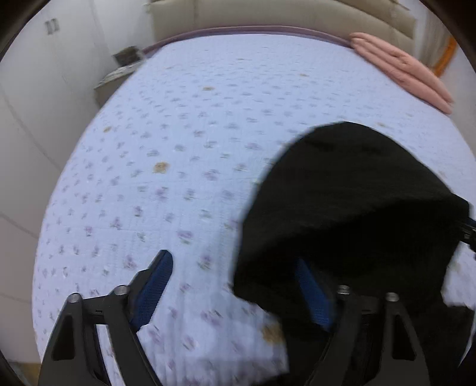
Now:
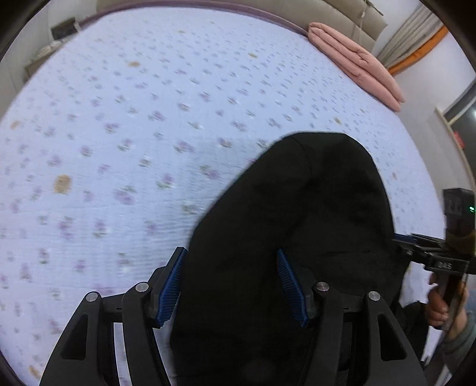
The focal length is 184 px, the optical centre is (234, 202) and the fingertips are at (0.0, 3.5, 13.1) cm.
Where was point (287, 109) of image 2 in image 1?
[334, 118]
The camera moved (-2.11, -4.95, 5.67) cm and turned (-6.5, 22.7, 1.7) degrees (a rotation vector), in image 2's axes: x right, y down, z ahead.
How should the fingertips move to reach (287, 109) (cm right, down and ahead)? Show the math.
Same point in image 1: (334, 118)
Lens distortion: too large to triangulate
Depth by eye ≈ 25.6 cm
Right of the camera ≈ 8.4 cm
Down from the camera ≈ -14.8 cm
Offset = (right, down, depth) - fingertips = (8.4, -14.8, 25.6) - (0.0, 3.5, 13.1) = (8.4, -18.3, 12.5) cm
Is that point where the fingertips would close? no
